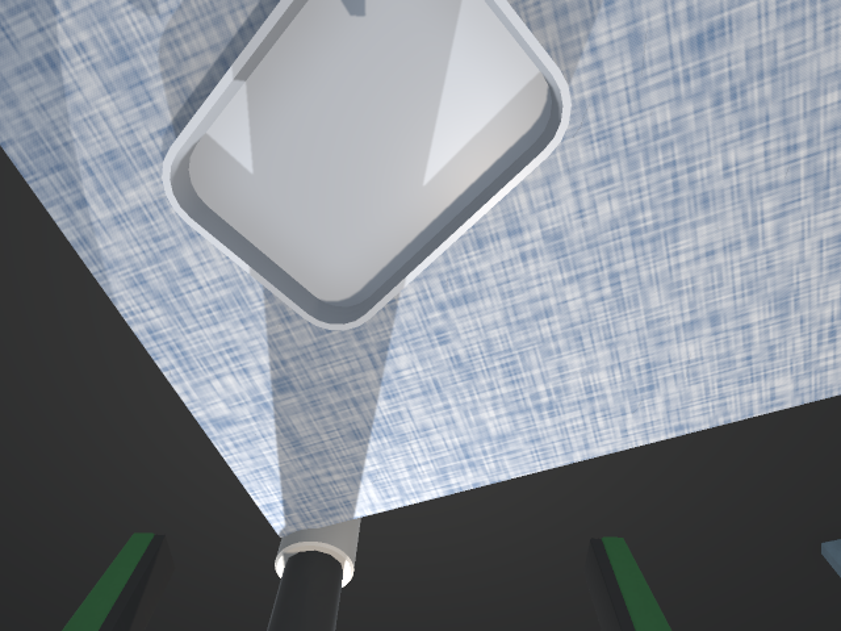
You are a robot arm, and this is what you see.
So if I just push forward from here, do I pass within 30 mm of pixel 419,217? Yes.
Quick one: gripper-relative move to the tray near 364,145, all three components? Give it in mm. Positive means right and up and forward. [-36, 41, 318]
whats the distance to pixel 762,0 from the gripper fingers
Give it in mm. 418
